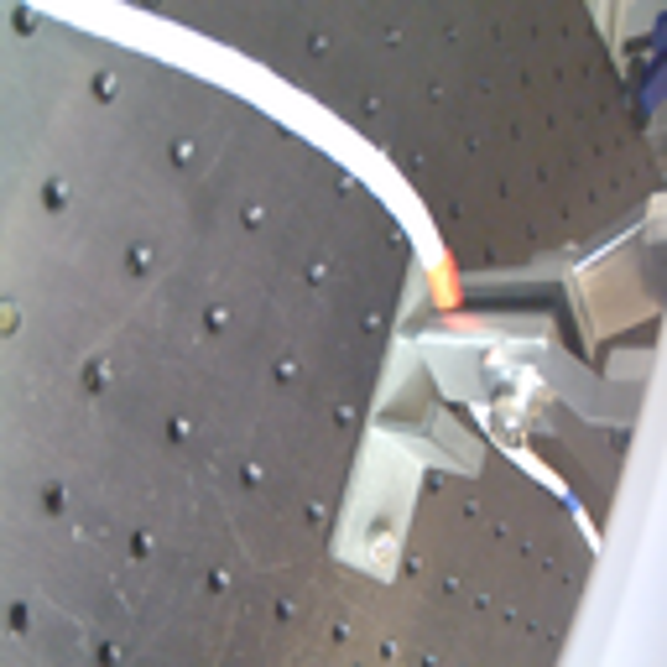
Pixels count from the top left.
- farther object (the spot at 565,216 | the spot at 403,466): The spot at 565,216
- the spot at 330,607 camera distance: 17 cm
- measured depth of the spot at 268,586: 15 cm
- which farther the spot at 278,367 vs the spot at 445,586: The spot at 445,586
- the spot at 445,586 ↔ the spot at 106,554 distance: 13 cm
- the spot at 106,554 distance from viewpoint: 13 cm
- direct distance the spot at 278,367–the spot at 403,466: 5 cm
